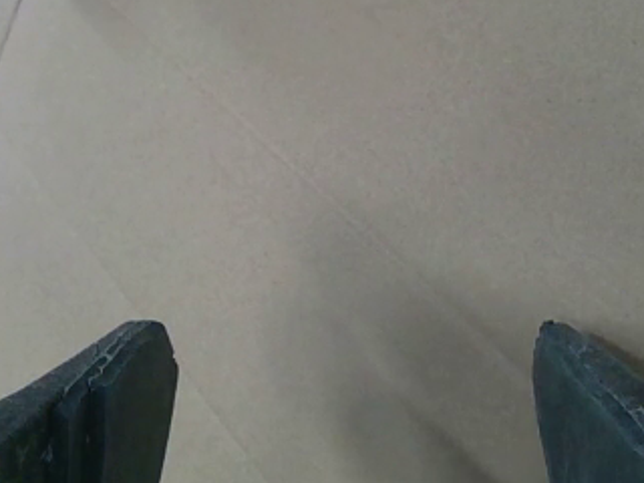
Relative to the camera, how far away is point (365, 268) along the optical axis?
18.3 cm

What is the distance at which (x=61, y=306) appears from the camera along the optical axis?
261 mm

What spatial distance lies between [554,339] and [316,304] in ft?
0.232

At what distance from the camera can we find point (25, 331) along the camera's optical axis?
273mm

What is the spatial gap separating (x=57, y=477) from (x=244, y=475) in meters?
0.109

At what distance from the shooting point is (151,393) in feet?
0.447

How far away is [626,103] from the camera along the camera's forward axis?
0.478 feet

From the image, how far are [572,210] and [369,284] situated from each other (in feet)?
0.158

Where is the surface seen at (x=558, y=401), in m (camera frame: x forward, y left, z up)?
(0.126, -0.035, -0.023)

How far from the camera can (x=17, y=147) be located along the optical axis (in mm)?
285

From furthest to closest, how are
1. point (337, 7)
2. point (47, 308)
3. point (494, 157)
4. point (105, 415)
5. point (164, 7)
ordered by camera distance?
point (47, 308), point (164, 7), point (337, 7), point (494, 157), point (105, 415)

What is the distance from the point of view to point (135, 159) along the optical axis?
0.791 feet

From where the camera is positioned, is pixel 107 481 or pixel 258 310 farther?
pixel 258 310

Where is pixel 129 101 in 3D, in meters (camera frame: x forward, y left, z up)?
(0.245, 0.053, 0.039)

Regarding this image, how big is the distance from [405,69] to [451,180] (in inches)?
1.06

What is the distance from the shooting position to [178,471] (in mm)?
219

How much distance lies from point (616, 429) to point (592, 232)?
0.061m

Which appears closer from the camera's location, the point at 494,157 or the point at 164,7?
the point at 494,157

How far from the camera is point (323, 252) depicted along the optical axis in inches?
7.52

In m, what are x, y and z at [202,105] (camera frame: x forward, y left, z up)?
(0.223, 0.030, 0.034)

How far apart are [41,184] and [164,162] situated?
6.1 centimetres

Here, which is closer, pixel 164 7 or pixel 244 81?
pixel 244 81

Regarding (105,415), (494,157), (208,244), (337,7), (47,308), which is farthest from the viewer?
(47,308)
